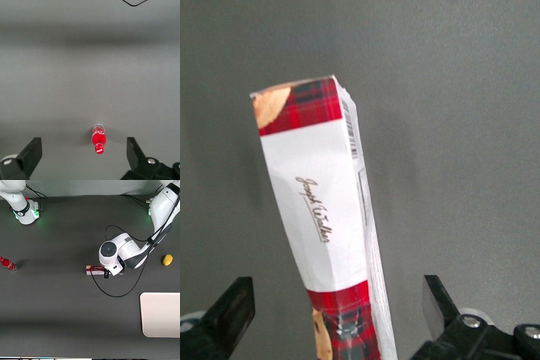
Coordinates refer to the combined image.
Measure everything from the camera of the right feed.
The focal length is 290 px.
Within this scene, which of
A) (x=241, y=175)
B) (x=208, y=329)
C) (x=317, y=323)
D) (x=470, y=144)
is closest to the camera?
(x=208, y=329)

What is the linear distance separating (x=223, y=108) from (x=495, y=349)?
207 mm

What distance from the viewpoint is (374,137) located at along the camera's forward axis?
19.3cm

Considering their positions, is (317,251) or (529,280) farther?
(529,280)

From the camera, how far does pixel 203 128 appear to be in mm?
206

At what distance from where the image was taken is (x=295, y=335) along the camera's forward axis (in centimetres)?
21.8

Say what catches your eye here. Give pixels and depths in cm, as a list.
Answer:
- red cookie box (322, 217): 12.3 cm

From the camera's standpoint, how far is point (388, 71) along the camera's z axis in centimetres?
18.7

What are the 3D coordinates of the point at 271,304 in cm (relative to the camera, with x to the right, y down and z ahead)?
(-6.7, 9.4, 21.7)

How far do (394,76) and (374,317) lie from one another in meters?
0.142

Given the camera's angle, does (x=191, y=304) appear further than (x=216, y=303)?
Yes

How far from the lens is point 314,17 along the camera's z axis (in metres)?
0.188

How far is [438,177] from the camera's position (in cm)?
19.2

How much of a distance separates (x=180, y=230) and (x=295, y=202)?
0.146 metres

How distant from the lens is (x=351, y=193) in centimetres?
12.4

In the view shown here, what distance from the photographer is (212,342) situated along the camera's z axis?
8.7cm

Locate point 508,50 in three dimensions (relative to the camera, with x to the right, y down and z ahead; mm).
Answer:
(91, -79, 178)

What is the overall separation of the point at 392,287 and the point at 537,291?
9.7 centimetres
